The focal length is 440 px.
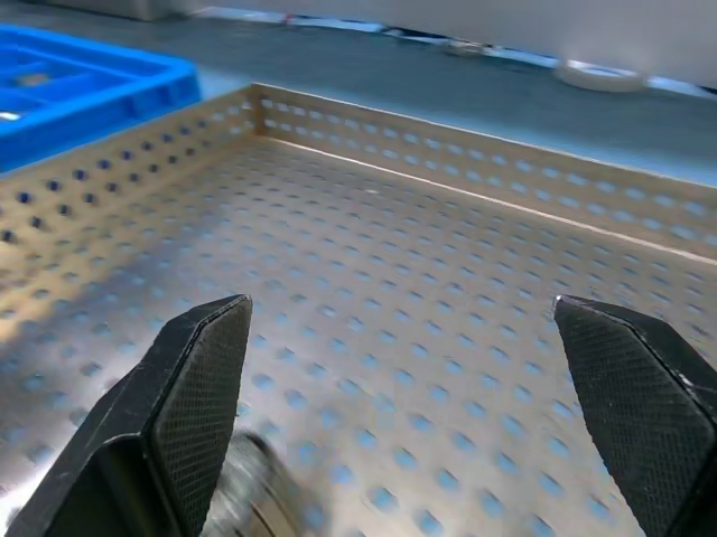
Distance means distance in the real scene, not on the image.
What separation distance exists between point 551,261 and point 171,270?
0.638 ft

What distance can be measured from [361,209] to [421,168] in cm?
5.9

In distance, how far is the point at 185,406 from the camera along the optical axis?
66 millimetres

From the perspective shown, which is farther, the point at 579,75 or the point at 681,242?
the point at 579,75

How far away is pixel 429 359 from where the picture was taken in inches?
7.06

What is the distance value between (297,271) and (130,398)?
15.9 cm

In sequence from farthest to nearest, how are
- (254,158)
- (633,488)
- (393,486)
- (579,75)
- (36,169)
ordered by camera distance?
(579,75) → (254,158) → (36,169) → (393,486) → (633,488)

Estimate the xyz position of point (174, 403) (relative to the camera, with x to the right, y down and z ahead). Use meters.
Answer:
(-0.025, 0.019, 0.063)

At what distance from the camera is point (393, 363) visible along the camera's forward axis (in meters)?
0.178

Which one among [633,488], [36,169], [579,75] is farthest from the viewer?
[579,75]

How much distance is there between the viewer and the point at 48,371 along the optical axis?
0.552ft

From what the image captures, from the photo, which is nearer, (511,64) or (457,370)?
(457,370)

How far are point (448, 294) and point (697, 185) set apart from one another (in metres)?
0.145

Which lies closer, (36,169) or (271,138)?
(36,169)

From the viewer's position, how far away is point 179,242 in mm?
232

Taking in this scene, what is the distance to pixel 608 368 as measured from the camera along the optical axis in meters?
0.081

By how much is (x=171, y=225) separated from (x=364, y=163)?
0.137 m

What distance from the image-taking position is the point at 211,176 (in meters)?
0.287

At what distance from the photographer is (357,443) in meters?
0.150

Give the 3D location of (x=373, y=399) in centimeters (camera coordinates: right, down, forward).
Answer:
(0.9, 4.8, 16.4)

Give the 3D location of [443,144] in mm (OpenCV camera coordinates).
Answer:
(59, -79, 279)

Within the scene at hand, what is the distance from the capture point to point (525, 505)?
0.448 feet

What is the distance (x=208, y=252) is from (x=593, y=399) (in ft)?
0.617
